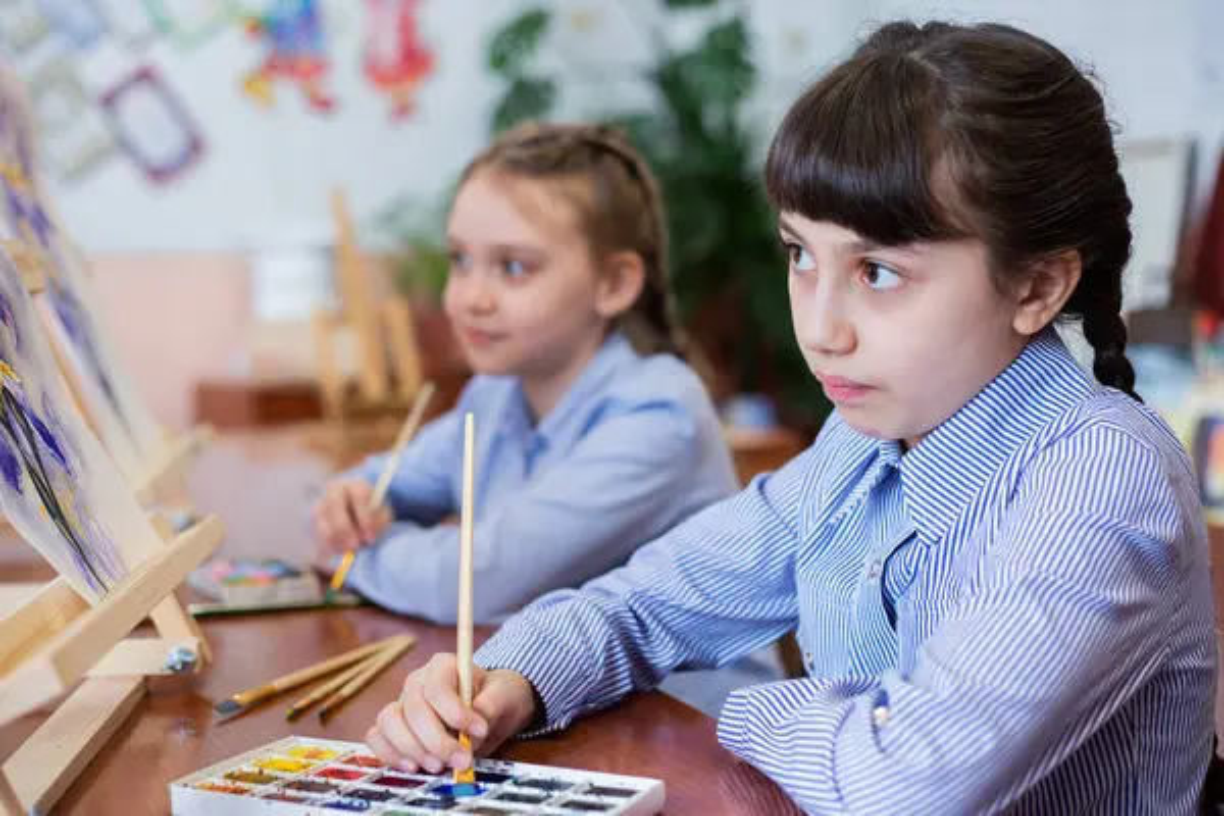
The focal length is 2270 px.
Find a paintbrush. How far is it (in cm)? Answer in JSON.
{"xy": [464, 592], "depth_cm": 113.2}
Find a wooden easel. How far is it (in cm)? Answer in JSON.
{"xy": [370, 339], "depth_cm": 304.3}
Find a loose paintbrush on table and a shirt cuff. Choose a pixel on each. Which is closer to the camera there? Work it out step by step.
Loose paintbrush on table: at (317, 674), depth: about 130.8 cm
Shirt cuff: at (780, 719), depth: about 113.0 cm
Depths: 113.0 < 130.8
Answer: shirt cuff
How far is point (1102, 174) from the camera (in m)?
1.178
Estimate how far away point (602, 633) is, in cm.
127.0
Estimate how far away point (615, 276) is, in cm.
174.0
